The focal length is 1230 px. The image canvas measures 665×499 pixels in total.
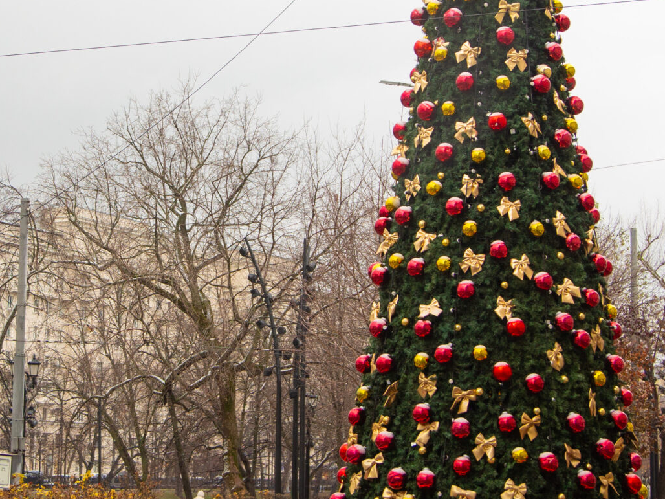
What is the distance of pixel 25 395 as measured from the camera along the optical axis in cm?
2937

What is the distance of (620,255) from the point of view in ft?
132

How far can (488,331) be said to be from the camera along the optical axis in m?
13.0

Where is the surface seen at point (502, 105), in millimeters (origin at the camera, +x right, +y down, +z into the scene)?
(1788, -1536, 13445)

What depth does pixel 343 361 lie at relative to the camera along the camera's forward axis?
109ft

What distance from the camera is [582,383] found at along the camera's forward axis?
1317 cm

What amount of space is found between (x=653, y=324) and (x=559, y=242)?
29469 mm

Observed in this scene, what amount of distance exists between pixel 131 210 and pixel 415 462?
23264 mm

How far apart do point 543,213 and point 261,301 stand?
16.6 m

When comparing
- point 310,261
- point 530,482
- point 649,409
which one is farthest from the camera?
point 649,409

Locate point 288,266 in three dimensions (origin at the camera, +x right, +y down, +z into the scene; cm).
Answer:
(-146, 57, 4107)

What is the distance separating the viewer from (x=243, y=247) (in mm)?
25417

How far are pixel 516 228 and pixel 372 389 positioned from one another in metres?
2.28

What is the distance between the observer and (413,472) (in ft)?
42.7

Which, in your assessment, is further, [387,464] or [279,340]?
[279,340]

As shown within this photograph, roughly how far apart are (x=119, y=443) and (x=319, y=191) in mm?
9298

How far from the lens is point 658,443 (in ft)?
135

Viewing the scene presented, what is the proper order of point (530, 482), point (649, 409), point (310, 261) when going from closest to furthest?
point (530, 482) < point (310, 261) < point (649, 409)

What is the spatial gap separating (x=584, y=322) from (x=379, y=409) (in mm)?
2301

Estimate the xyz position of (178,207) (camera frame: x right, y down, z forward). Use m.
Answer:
(-4.36, -1.18, 34.90)

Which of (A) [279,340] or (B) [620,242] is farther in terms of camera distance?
(B) [620,242]

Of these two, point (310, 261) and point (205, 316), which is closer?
point (310, 261)

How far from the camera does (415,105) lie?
13.9 metres
